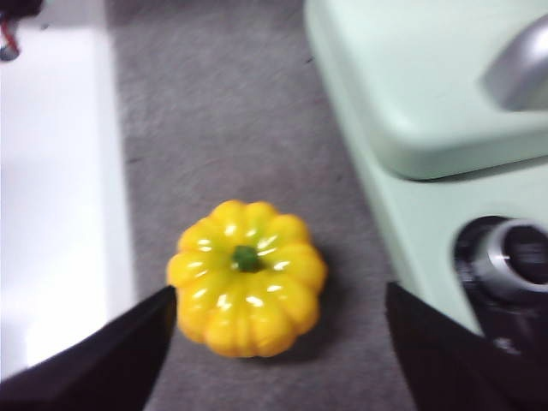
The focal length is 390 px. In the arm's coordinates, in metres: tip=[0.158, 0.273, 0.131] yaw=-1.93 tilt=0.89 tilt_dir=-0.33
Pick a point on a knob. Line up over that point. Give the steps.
Knob: pixel (510, 256)
Where the gripper would land: (285, 335)
Gap right in the image: about 0.095 m
Gap up in the image: about 0.028 m
Image right, in the arm's axes = (cos(yaw), sin(yaw)) = (cos(-1.93), sin(-1.93)) = (-0.352, -0.936)
Image up, in the arm's axes = (-sin(yaw), cos(yaw)) = (0.936, -0.352)
Move = gap right * image right + gap up * image up = 0.095 * (-0.352, -0.936) + 0.028 * (0.936, -0.352) = (-0.007, -0.099) m
New position = tip + move = (0.158, 0.273) + (-0.007, -0.099) = (0.151, 0.174) m
Distance to move = sqrt((-0.007)^2 + (-0.099)^2) = 0.099 m
Lined up before the move (within 0.02 m)? 0.099 >= 0.02, so no
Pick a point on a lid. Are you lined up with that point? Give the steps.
Lid: pixel (415, 62)
Where the gripper would land: (285, 335)
Gap right in the image: about 0.064 m
Gap up in the image: about 0.125 m
Image right, in the arm's axes = (cos(yaw), sin(yaw)) = (cos(-1.93), sin(-1.93)) = (-0.352, -0.936)
Image up, in the arm's axes = (-sin(yaw), cos(yaw)) = (0.936, -0.352)
Move = gap right * image right + gap up * image up = 0.064 * (-0.352, -0.936) + 0.125 * (0.936, -0.352) = (0.094, -0.104) m
New position = tip + move = (0.158, 0.273) + (0.094, -0.104) = (0.252, 0.169) m
Distance to move = sqrt(0.094^2 + (-0.104)^2) = 0.140 m
Lined up (within 0.02 m)? 0.140 >= 0.02, so no
